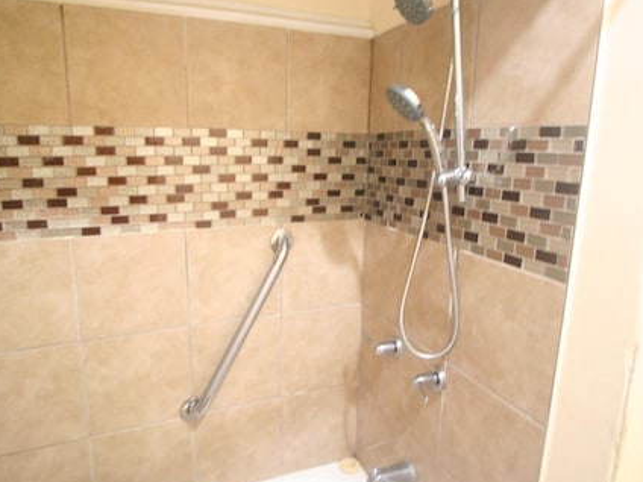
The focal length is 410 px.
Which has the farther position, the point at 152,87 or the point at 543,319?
the point at 152,87

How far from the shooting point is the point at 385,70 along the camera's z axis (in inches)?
45.6

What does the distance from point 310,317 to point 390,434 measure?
412mm

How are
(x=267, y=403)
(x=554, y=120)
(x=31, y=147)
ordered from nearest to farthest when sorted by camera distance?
(x=554, y=120) → (x=31, y=147) → (x=267, y=403)

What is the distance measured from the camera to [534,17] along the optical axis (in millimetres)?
749

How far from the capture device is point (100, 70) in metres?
0.93

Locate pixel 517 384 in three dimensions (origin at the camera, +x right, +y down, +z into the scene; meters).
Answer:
(0.38, 0.28, 0.84)

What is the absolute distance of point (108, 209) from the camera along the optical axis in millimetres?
990

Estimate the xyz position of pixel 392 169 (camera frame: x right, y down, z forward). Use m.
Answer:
(0.19, -0.20, 1.17)

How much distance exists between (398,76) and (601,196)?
0.61 meters

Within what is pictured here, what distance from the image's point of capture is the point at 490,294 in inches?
34.4

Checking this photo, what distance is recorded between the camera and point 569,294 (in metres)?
0.73

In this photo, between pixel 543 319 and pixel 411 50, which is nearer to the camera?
pixel 543 319

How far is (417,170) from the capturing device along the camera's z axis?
3.49 feet

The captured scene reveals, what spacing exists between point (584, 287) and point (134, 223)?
38.6 inches

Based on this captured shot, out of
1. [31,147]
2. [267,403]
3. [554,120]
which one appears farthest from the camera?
[267,403]

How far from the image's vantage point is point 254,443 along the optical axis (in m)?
1.30

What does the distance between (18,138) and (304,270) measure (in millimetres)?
822

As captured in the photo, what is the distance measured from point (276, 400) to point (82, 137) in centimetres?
96

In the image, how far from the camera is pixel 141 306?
107 cm

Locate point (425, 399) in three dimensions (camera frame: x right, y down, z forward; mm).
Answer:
(261, 408, 1085)

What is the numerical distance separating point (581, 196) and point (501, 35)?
1.14ft
